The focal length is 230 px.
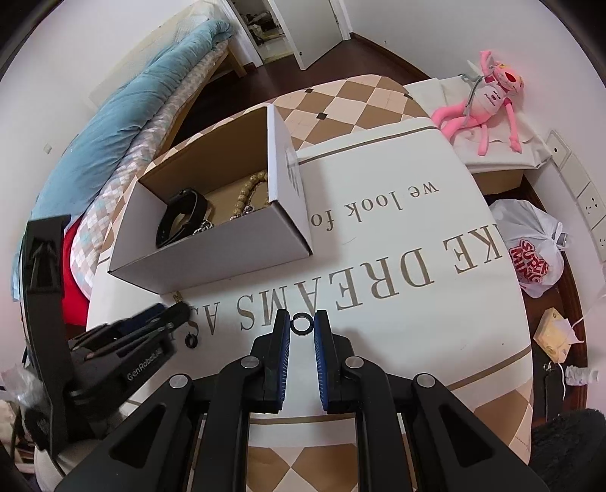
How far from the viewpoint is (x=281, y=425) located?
0.136 m

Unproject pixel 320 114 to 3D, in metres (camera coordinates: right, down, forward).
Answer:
(0.024, -0.180, 0.254)

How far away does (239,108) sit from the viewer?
1.274 meters

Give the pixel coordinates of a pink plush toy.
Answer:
(489,98)

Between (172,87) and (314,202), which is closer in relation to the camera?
(314,202)

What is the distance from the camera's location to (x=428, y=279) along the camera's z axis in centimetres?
14.5

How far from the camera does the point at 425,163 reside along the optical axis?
0.180 m

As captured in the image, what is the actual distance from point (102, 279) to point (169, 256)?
0.282 meters

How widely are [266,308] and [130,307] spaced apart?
0.664 feet

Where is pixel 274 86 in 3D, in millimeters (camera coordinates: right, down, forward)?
(-178, -1174, 1276)

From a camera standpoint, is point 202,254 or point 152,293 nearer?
point 202,254

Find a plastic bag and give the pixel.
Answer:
(530, 246)

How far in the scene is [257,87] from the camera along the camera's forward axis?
1.353 meters

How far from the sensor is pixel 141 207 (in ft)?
0.704

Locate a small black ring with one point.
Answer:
(302,324)

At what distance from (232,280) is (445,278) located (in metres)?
0.170

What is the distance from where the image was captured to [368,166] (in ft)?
0.649

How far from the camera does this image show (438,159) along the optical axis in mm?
177

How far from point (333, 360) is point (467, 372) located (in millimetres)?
111

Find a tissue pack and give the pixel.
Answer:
(555, 333)

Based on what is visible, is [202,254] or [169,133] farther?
[169,133]
